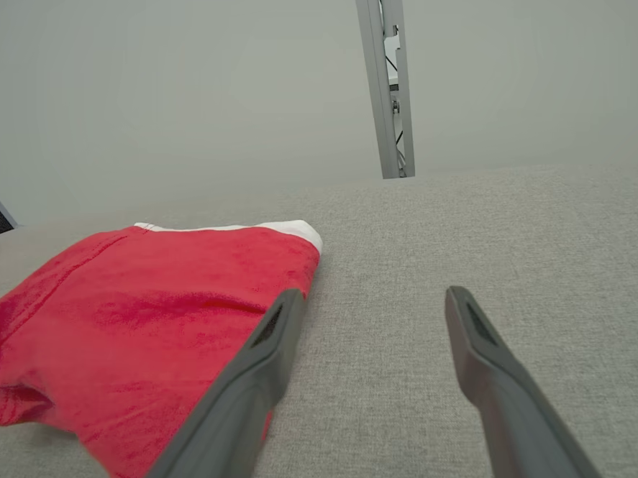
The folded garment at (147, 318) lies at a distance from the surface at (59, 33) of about 72.4 centimetres.
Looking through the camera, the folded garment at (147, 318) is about 20.7 centimetres away.
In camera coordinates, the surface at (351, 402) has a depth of 17.6 centimetres.
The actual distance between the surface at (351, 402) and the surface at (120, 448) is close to 9.7 centimetres.
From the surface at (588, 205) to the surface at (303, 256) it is 24.2 centimetres.
